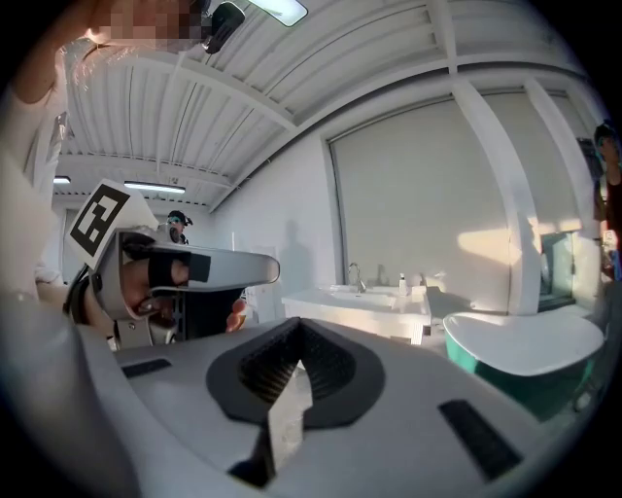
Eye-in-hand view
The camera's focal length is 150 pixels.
Query: Tell me the distance between the camera and the cabinet at pixel [362, 318].
A. 1.4 metres
B. 0.7 metres
C. 0.3 metres
Result: B
Query: Tell me the distance between the camera and the spot at [234, 177].
A. 2.5 metres
B. 1.5 metres
C. 4.3 metres
Result: A
Query: Tell me the distance between the camera and the spot at [359, 294].
A. 1.6 metres
B. 1.1 metres
C. 2.5 metres
Result: B
Query: Tell me the distance between the camera and the spot at [367, 297].
A. 4.8 metres
B. 1.0 metres
C. 2.2 metres
D. 0.5 metres
Result: B
Query: Tell me the distance between the camera and the spot at [241, 139].
A. 1.7 metres
B. 2.7 metres
Result: A
